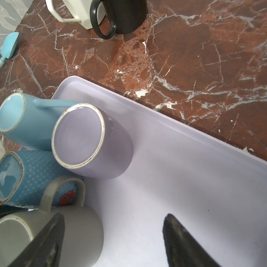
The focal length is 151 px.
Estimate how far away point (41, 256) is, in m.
0.066
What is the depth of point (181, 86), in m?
0.232
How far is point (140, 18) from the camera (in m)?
0.291
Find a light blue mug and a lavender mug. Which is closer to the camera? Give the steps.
Light blue mug: at (12, 116), depth ~ 20.4 cm
Lavender mug: at (79, 136), depth ~ 17.3 cm
Depths: 17.3 < 20.4
Closer to the camera: lavender mug
